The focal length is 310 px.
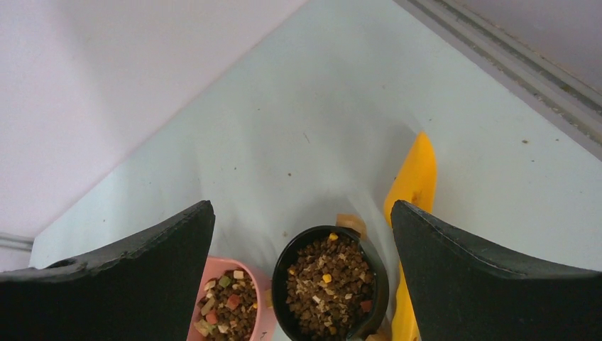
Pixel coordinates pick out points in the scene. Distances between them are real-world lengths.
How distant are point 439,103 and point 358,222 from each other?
190 millimetres

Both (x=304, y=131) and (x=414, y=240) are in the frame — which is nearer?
(x=414, y=240)

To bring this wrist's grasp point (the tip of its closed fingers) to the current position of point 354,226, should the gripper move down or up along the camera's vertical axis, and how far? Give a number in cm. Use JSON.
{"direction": "down", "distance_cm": 4.5}

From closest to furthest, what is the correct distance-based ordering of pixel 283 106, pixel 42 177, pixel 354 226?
pixel 354 226, pixel 283 106, pixel 42 177

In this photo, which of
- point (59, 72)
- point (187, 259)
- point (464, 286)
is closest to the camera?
point (464, 286)

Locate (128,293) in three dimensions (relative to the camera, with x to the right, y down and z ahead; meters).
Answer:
(-0.045, 0.031, 0.077)

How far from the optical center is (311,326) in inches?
12.80

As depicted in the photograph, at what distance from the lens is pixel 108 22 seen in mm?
556

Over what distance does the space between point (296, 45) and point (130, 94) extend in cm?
38.4

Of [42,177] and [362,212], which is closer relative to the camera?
[362,212]

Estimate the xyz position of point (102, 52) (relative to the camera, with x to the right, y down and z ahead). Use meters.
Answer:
(-0.393, -0.232, 0.591)

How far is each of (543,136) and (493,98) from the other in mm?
71

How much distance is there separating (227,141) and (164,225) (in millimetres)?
500

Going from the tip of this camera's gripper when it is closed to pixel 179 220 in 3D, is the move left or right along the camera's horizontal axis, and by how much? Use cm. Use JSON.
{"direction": "left", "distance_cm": 4.5}

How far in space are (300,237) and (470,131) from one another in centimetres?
23.6

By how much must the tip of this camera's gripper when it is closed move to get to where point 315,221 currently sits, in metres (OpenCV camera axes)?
(0.017, 0.051, 0.270)

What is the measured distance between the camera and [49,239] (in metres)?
0.826

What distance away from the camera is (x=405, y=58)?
451 millimetres

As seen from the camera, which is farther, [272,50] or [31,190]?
[31,190]

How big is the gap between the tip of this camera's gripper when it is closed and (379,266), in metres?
0.194

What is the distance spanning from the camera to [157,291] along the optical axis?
93 millimetres

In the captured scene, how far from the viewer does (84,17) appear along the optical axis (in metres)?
0.539

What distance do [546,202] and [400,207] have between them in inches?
9.82

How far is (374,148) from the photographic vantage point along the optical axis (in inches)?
16.45

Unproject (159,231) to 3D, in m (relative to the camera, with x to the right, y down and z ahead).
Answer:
(-0.047, 0.020, 0.100)

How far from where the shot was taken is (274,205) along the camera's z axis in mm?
468

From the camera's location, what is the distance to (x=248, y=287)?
1.282 ft
